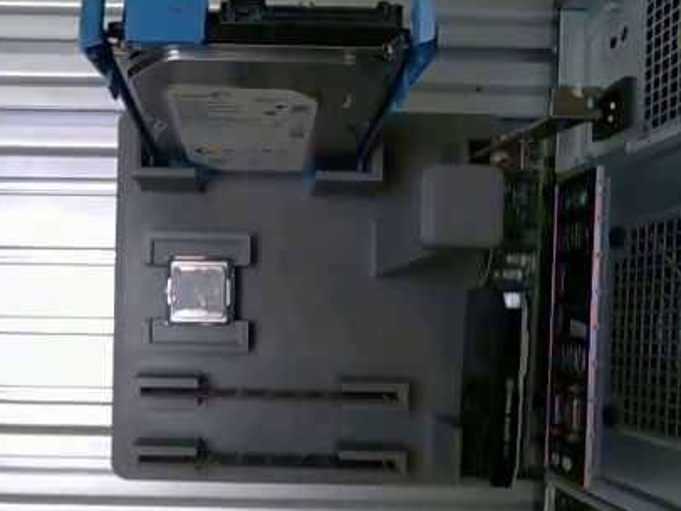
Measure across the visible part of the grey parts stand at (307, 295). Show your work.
True size ≈ 16.4 cm
Endpoints: (304, 481), (310, 181)
Size in the image = √((310 − 304)² + (481 − 181)²) = 300 px
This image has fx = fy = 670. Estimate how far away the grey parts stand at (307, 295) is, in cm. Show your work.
Depth = focal length × true size ÷ size in the image = 670 × 16.4 ÷ 300 = 36.6 cm
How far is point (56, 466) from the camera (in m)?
0.38
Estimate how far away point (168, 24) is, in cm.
21.3
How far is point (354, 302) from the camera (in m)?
0.37
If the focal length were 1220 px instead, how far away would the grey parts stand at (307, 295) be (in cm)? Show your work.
Depth = focal length × true size ÷ size in the image = 1220 × 16.4 ÷ 300 = 66.7 cm
